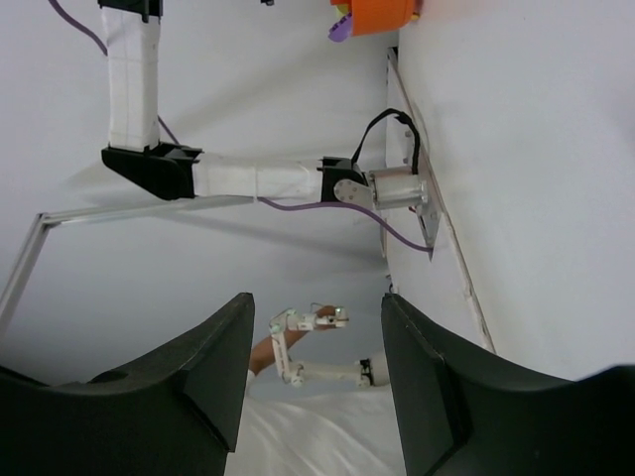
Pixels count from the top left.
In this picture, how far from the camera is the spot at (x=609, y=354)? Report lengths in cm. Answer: 23cm
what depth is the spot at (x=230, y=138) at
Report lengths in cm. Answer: 97cm
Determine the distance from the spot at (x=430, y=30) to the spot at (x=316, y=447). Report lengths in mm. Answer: 910mm
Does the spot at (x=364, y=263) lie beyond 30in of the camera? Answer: Yep
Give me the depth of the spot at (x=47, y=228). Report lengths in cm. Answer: 102cm
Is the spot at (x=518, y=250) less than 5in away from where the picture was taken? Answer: Nope
